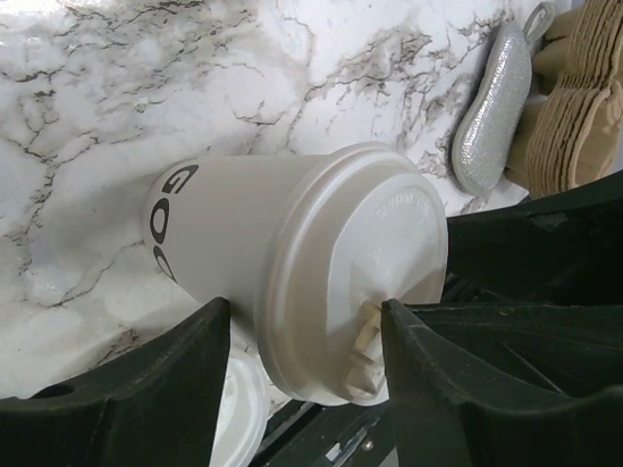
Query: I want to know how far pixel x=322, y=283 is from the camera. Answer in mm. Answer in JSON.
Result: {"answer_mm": 128}
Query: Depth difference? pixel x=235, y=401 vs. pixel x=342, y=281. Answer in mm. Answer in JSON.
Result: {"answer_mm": 119}
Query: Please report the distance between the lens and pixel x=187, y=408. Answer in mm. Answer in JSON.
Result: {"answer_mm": 103}
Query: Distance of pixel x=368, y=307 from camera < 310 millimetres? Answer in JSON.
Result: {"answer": true}
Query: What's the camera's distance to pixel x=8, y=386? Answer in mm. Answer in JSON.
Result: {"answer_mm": 185}
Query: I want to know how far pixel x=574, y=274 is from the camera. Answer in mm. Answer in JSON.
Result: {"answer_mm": 181}
